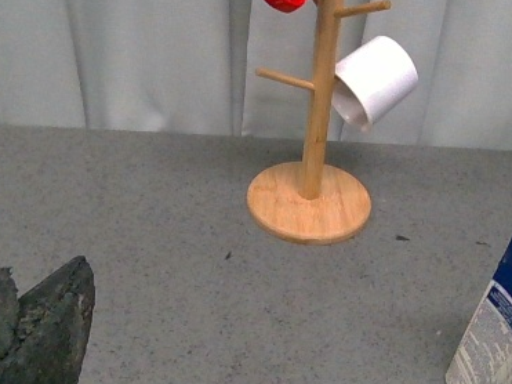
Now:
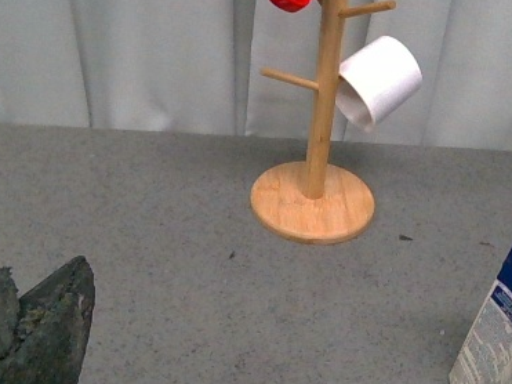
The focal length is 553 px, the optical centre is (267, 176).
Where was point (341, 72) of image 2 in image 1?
[337, 72]
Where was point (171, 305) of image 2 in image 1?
[167, 307]
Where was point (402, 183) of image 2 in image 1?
[398, 182]
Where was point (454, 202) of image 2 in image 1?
[451, 202]
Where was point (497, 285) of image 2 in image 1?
[493, 285]
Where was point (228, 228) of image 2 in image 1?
[224, 229]
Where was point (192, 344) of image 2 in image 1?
[188, 345]
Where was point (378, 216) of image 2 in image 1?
[375, 216]
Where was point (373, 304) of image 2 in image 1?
[369, 304]
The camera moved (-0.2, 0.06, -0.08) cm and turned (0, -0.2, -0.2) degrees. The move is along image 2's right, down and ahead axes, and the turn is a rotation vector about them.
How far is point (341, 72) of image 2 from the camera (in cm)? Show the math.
Match in image 1: (337, 72)
Lens distortion: small
Corrected for the turn = (337, 72) rotated by (0, 0.2, 0.2) degrees = (339, 72)
Parallax in x = 339 - 341 = -2 px, too small to triangulate
Depth by eye ~ 49.7 cm
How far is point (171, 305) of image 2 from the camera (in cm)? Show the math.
Match in image 1: (167, 307)
Lens distortion: small
Corrected for the turn = (167, 307) rotated by (0, 0.2, 0.2) degrees = (169, 307)
Parallax in x = 169 - 171 = -2 px, too small to triangulate
Depth by eye ~ 45.5 cm
